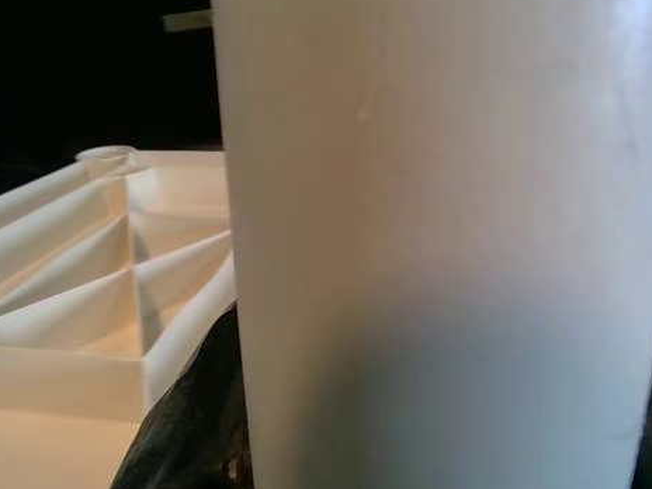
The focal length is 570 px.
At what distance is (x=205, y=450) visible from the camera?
0.060 meters

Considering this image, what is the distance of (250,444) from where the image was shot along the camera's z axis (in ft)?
0.202

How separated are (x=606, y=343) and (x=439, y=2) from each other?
3.4 centimetres

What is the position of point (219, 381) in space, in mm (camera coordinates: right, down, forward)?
(-12, 16, 67)

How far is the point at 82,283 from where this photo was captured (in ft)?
1.031

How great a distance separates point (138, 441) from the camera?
0.064 m

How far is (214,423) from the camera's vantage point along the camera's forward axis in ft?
0.205

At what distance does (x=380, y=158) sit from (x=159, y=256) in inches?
11.12

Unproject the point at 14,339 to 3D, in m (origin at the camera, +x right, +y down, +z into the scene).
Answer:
(-0.143, 0.044, 0.267)

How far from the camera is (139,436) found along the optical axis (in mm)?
65

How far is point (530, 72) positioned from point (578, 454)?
3.5cm

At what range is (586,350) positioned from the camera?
51 millimetres

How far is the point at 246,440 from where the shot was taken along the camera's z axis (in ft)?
0.201

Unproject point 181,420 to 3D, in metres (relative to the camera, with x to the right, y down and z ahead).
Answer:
(-0.016, 0.019, 0.063)

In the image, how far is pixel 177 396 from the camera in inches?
2.63

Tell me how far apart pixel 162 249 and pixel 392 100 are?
0.316 meters

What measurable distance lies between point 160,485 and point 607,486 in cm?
4.4
